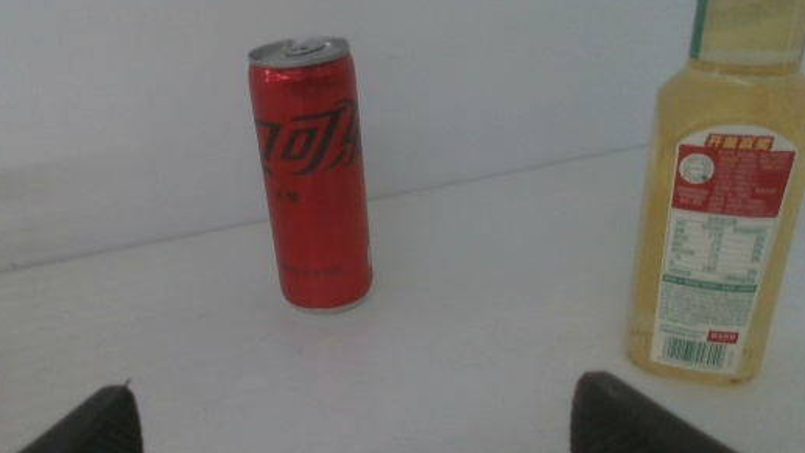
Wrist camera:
Would the can make it through a 10 cm-wide passage?
Answer:
yep
Quick question, how long is the can?
Answer:
14.9 cm
Which is farther out, the can or the bottle?
Answer:
the can
